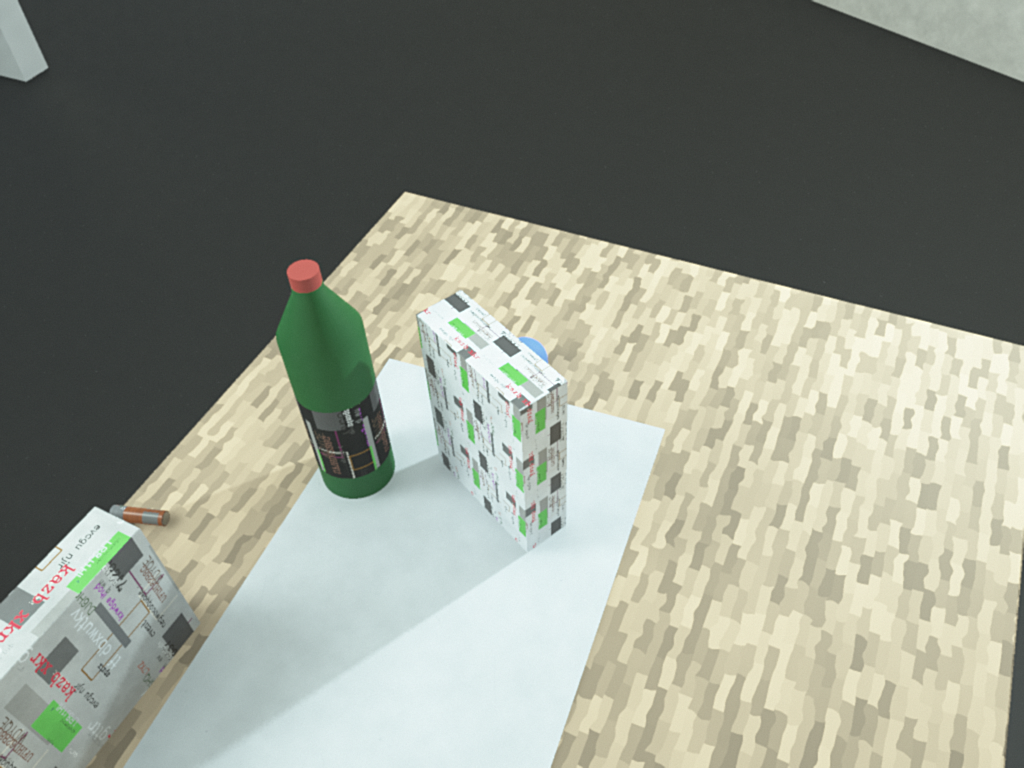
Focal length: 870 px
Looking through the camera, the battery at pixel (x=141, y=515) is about 100.0 cm away.
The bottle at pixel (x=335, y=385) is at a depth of 88.0 cm.
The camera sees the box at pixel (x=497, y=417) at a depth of 83.8 cm.
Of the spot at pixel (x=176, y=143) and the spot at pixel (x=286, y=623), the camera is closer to the spot at pixel (x=286, y=623).
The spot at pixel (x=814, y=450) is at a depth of 104.6 cm.
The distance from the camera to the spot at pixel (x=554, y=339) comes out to 119.0 cm.
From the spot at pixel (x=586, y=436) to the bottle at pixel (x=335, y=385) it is 33.6 cm.
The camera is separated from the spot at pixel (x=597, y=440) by 106.7 cm.
